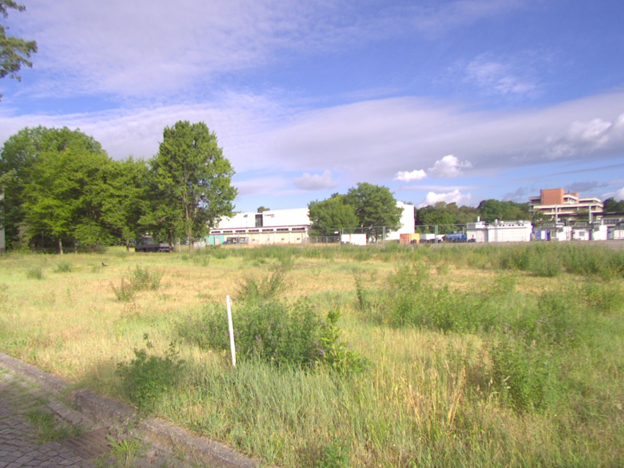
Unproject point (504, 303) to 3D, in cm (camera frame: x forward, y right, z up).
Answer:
(810, 324, -116)

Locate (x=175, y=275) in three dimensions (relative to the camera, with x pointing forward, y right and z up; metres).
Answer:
(17.98, -5.59, -1.64)

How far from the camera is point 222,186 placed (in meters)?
36.1

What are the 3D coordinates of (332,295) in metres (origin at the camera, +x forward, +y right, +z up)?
(10.07, 0.43, -1.31)

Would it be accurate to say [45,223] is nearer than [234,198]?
No

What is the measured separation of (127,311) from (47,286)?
798 cm

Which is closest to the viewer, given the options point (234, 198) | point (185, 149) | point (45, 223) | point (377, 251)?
point (377, 251)

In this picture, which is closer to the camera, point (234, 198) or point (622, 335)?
point (622, 335)

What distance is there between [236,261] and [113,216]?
92.4 feet

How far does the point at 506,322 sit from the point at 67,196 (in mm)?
48651

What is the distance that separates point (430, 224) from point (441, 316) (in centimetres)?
2423

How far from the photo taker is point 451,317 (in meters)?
6.63

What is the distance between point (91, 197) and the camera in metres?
43.5

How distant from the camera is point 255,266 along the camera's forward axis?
22049mm

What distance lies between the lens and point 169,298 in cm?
1018

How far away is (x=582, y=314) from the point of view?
19.5 ft

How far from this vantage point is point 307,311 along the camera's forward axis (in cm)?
815

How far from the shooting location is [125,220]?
4303 centimetres

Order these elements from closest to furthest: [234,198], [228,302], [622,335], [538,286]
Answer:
[622,335] → [228,302] → [538,286] → [234,198]

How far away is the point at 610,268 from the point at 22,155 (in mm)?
68088

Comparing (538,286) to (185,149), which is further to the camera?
(185,149)

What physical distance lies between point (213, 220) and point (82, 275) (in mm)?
23671

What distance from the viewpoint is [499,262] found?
1795 centimetres
